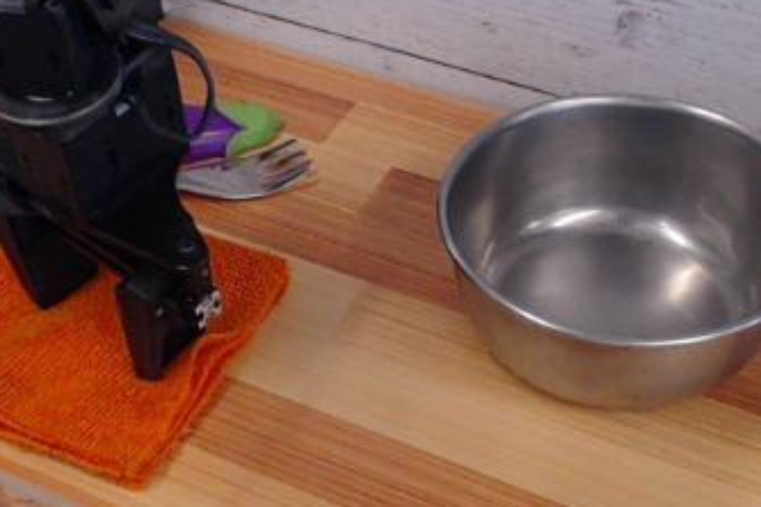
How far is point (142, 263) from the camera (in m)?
0.434
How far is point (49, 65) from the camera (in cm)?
38.0
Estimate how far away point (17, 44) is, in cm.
37.6
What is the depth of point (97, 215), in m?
0.422
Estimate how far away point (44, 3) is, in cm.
36.4
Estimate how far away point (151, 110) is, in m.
0.419
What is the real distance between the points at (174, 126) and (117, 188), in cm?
2.7
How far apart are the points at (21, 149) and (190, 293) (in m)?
0.066
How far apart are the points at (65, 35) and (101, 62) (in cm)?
2.8
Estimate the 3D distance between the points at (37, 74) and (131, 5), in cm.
3.5
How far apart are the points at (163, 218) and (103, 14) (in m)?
0.070
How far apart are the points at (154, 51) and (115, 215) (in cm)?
5.2
